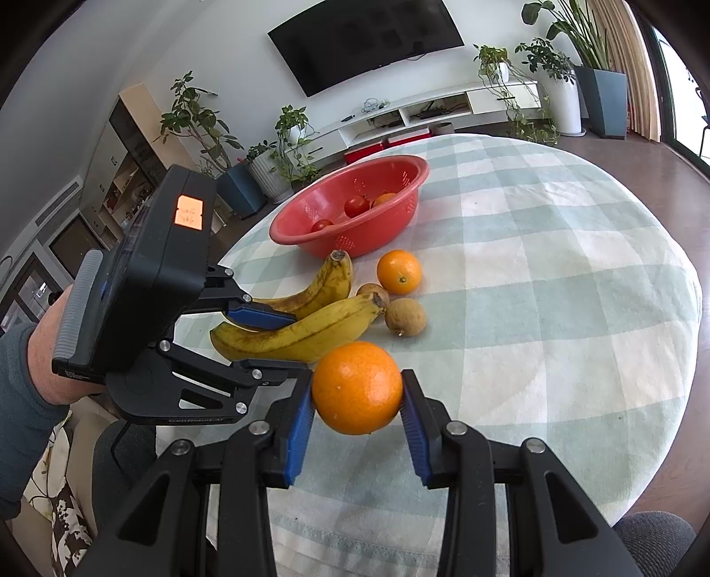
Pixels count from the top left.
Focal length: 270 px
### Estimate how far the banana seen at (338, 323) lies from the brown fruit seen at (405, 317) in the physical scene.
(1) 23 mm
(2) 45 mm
2

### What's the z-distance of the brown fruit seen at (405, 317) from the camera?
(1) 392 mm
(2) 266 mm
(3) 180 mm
3

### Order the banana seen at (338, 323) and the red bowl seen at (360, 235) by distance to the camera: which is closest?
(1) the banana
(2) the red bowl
1

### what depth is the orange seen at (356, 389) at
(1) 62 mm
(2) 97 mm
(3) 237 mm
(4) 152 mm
2

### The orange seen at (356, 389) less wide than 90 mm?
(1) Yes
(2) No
1

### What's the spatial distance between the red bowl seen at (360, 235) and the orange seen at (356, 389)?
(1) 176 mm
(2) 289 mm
1

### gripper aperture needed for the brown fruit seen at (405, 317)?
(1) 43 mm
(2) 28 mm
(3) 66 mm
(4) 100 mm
2

